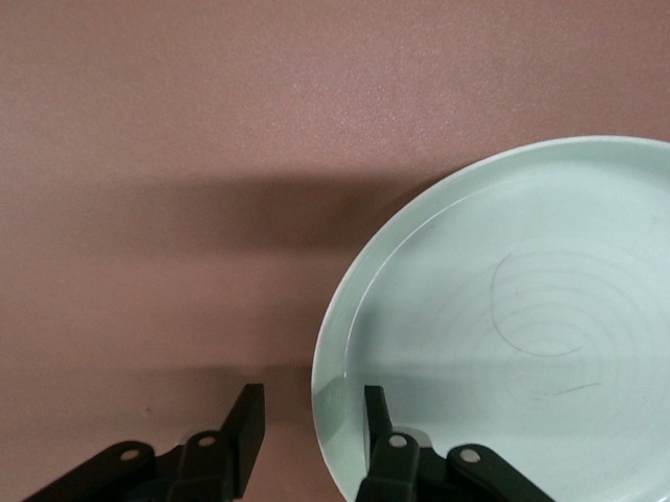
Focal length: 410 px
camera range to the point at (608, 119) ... 143 mm
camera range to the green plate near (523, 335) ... 154 mm
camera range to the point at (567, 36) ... 138 mm
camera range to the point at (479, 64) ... 141 mm
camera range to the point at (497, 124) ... 145 mm
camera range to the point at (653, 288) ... 153 mm
